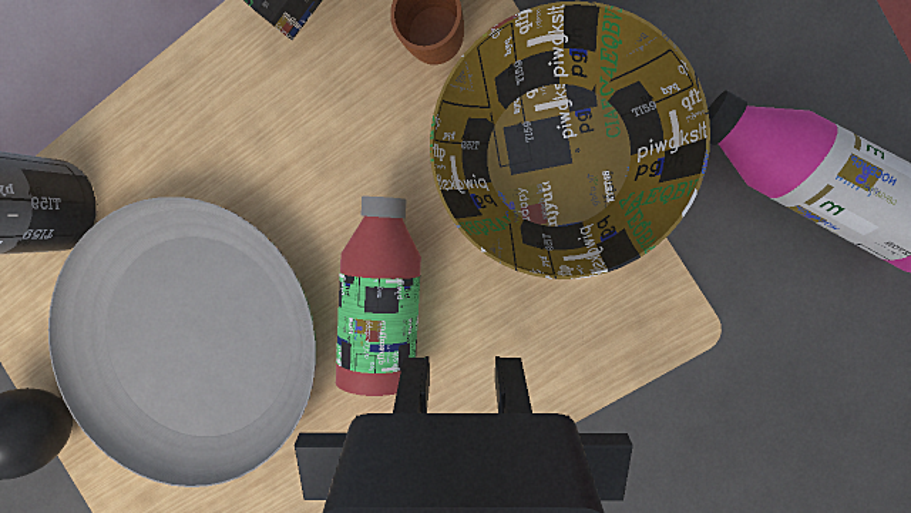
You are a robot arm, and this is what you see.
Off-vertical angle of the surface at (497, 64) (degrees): 31
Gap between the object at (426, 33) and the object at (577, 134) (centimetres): 2.6
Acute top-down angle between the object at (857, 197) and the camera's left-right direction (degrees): 30
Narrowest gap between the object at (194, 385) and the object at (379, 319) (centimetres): 1.8
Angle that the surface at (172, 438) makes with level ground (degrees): 21
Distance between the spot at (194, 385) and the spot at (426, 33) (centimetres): 32.3
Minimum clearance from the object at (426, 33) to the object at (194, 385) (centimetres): 16.2
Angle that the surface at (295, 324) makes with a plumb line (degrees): 68
